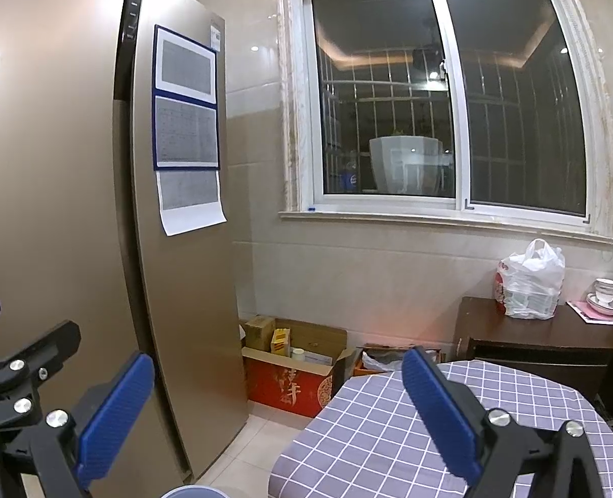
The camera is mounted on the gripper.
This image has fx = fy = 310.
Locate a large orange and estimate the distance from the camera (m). Not in frame.
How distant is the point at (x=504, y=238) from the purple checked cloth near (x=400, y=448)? About 1.04 meters.
